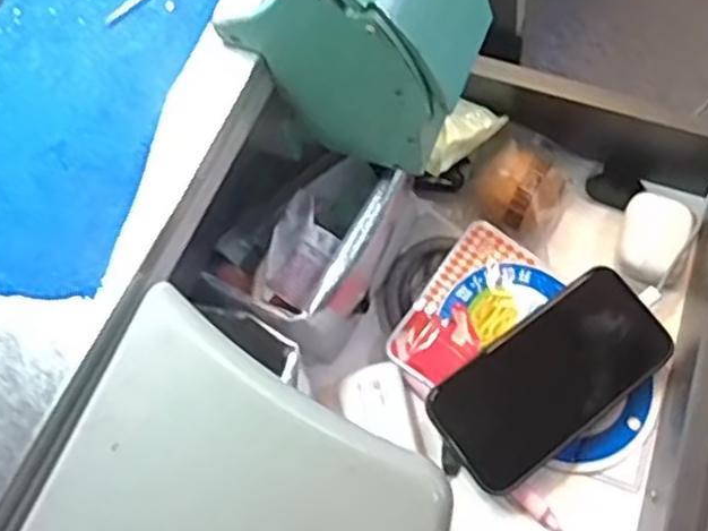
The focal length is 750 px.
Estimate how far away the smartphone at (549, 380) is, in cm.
45.3
